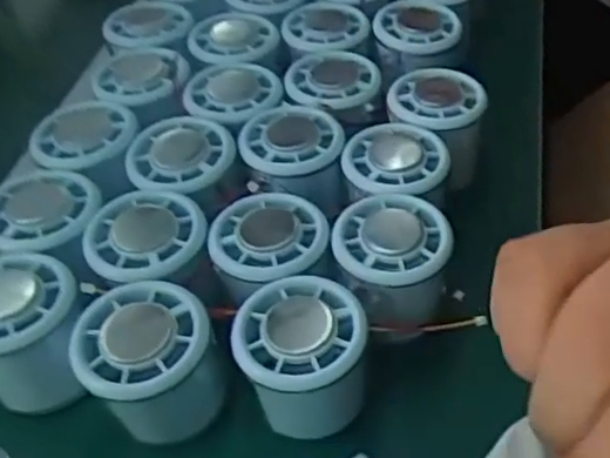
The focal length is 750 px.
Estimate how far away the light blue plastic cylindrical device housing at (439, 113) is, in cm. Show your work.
Endpoints: (449, 69), (450, 190)
Actual span ≈ 7.3 cm
Span in pixels = sqrt((450 - 449)^2 + (190 - 69)^2) = 121 px
Distance from the camera = focal length * actual span / span in pixels = 750 * 7.3 / 121 = 45.2 cm
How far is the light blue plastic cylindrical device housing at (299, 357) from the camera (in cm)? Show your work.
Endpoints: (299, 275), (299, 439)
Actual span ≈ 7.4 cm
Span in pixels = 439 - 275 = 164 px
Distance from the camera = focal length * actual span / span in pixels = 750 * 7.4 / 164 = 33.8 cm
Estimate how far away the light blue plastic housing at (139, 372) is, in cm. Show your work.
Endpoints: (149, 280), (149, 444)
Actual span ≈ 7.3 cm
Span in pixels = 444 - 280 = 164 px
Distance from the camera = focal length * actual span / span in pixels = 750 * 7.3 / 164 = 33.4 cm
